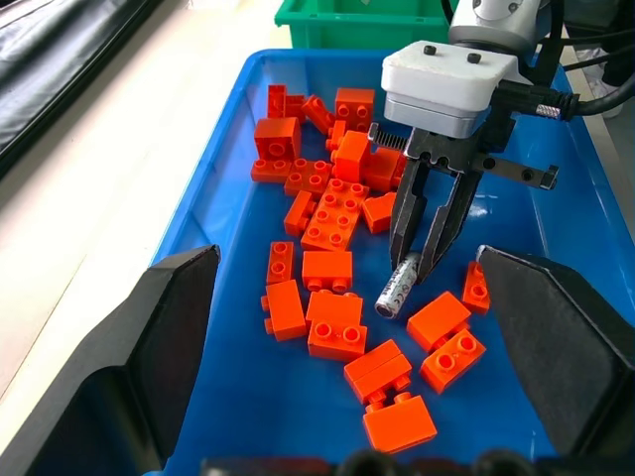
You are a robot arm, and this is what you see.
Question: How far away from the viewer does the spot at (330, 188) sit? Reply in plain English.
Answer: About 0.270 meters from the camera.

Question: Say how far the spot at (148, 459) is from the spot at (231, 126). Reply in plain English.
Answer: 0.215 meters

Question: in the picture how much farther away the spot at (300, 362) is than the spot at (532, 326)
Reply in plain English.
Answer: The spot at (300, 362) is farther by 0.134 meters.

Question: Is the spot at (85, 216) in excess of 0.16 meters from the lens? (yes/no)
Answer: yes

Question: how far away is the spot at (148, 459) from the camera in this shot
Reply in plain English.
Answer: About 0.067 meters from the camera.

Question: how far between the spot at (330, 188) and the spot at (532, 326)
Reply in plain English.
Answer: ~0.204 meters

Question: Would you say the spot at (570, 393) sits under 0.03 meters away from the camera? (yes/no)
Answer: no

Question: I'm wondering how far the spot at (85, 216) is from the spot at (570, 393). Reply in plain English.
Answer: It's about 0.302 meters.

